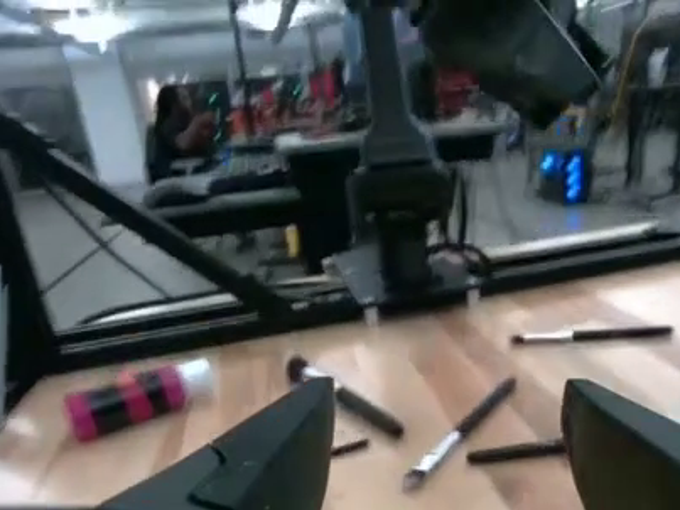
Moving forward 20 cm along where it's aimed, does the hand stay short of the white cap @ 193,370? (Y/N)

Y

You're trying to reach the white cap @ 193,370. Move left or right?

Left

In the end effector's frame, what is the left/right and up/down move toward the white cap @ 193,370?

Left: 16.8 cm, down: 13.7 cm

